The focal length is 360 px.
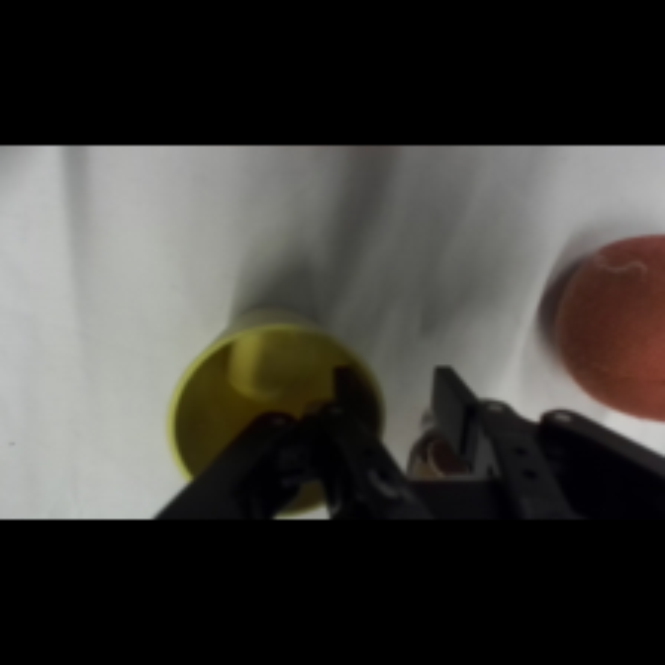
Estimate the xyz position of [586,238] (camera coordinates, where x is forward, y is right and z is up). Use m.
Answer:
(0.206, 0.145, 0.056)

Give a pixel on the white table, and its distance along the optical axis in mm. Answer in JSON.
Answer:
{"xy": [120, 253], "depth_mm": 185}

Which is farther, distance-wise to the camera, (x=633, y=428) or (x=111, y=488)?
(x=633, y=428)

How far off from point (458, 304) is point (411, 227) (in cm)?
5.3

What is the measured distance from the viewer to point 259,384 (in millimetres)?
194

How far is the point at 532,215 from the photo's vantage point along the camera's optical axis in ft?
0.652

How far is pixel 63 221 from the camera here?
178 mm

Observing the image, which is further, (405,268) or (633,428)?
(633,428)

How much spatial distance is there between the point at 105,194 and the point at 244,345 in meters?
0.100

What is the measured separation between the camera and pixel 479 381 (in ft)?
0.743

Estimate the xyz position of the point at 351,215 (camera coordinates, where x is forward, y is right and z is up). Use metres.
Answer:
(0.190, 0.010, 0.065)

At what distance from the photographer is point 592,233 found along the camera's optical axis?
0.205 m

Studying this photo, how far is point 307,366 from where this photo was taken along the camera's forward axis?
19.7cm

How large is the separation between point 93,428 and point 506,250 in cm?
26.2

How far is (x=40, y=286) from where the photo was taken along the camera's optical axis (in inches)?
7.35

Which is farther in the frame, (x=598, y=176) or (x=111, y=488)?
(x=111, y=488)

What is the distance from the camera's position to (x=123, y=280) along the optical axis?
0.189 metres

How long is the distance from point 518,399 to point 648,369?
3.27 inches
